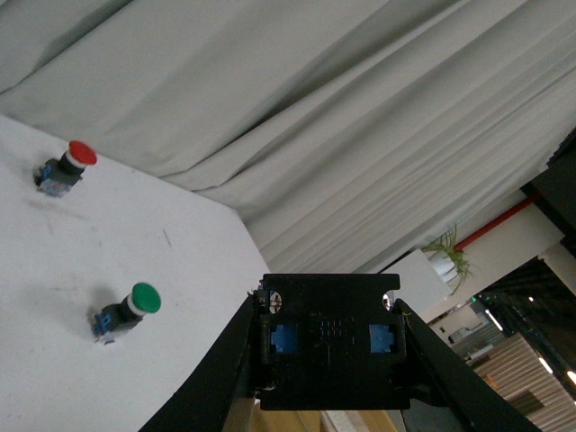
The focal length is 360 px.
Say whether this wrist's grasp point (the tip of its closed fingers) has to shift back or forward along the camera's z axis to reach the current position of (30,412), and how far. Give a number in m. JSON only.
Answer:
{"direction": "forward", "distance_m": 0.193}

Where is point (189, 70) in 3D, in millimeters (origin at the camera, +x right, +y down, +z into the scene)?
(-146, -224, 531)

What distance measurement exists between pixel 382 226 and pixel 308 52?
0.997 meters

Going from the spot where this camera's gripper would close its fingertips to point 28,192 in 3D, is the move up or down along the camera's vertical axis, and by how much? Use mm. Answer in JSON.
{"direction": "up", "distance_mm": 57}

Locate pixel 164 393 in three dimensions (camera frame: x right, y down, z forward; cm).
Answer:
(-14.5, 20.3, 41.9)

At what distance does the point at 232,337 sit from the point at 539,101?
153.2 cm

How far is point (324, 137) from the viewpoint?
0.822 meters

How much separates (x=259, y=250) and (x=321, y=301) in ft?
3.341

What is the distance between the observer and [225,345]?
0.252 ft

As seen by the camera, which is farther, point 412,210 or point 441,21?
point 412,210

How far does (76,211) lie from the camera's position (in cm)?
48.8

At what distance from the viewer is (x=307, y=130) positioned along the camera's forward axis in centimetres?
79.0

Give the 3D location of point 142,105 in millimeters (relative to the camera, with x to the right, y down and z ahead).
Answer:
(-223, -177, 549)

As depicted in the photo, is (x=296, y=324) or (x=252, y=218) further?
(x=252, y=218)

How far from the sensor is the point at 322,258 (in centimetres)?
143.9

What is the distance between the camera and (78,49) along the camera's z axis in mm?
427

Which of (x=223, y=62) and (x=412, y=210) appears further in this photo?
(x=412, y=210)

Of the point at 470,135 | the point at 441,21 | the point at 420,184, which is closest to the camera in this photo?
the point at 441,21

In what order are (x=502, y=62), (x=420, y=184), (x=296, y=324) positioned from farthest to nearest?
(x=420, y=184) → (x=502, y=62) → (x=296, y=324)

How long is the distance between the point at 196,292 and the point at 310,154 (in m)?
0.454

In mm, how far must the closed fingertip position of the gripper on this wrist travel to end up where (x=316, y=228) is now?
1089

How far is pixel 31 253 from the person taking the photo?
390 mm

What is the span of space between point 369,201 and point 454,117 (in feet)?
1.134

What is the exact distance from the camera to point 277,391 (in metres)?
0.076

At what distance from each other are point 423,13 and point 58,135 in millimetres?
662

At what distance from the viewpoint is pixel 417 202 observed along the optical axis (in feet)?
4.766

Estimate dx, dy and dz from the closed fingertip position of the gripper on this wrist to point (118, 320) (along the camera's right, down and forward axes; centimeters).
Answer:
(-19.2, 8.6, 28.4)
